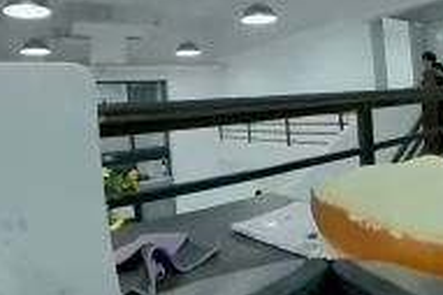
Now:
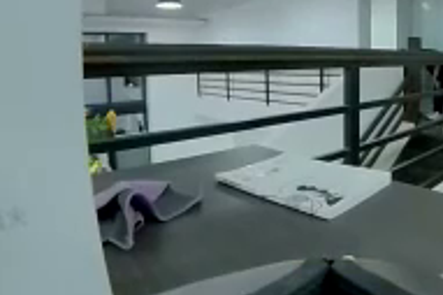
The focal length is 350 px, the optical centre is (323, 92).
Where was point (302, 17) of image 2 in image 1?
[317, 58]
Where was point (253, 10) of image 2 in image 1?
[269, 53]
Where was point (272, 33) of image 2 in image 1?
[288, 76]
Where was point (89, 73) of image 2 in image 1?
[113, 132]
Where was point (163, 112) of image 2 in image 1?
[186, 162]
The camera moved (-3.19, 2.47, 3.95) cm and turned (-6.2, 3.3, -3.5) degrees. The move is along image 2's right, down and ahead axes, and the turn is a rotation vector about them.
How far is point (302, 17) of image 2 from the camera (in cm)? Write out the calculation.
Match in image 1: (317, 58)
Lens distortion: small
Without the rotation = (317, 58) rotated by (6.2, -3.3, 3.5) degrees = (300, 18)
Disparity in x = 300 − 302 = -2 px, too small to triangulate
Estimated depth ≈ 528.9 cm
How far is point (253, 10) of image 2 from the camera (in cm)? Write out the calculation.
Match in image 1: (269, 53)
Lens distortion: small
Without the rotation = (269, 53) rotated by (6.2, -3.3, 3.5) degrees = (251, 9)
Disparity in x = 251 − 253 = -2 px, too small to triangulate
Estimated depth ≈ 573.0 cm
